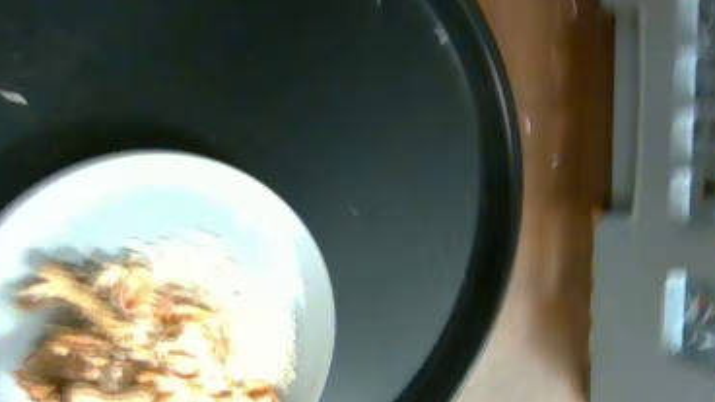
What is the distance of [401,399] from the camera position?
1.321ft

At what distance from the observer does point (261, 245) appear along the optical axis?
1.104ft

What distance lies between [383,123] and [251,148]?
0.085m

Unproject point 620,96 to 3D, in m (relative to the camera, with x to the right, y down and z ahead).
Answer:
(0.194, -0.077, 0.478)

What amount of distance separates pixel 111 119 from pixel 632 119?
14.17 inches

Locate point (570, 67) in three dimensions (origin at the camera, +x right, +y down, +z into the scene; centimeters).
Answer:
(15.2, -9.5, 46.4)

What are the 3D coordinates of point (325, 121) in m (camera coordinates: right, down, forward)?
(-0.018, -0.044, 0.361)

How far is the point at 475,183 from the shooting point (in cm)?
41.9

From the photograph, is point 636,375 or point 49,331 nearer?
point 49,331

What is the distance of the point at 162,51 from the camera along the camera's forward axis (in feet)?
1.023

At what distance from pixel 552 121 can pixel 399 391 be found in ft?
0.718

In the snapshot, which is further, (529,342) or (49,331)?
(529,342)

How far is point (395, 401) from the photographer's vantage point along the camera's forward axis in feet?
1.314

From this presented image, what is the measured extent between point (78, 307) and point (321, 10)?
0.657ft

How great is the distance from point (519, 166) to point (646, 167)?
0.105 metres

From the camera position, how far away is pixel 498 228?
1.390 feet

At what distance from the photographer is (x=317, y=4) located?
0.353 meters

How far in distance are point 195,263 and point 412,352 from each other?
0.161 meters

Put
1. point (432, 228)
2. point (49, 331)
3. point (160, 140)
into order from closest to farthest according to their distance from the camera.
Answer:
point (49, 331) → point (160, 140) → point (432, 228)

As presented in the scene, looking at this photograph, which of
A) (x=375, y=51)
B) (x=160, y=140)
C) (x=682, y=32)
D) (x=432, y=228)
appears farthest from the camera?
(x=682, y=32)

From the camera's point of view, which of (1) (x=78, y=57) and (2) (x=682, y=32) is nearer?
(1) (x=78, y=57)

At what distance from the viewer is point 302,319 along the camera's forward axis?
1.156 feet

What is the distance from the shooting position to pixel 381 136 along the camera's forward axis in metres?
0.381
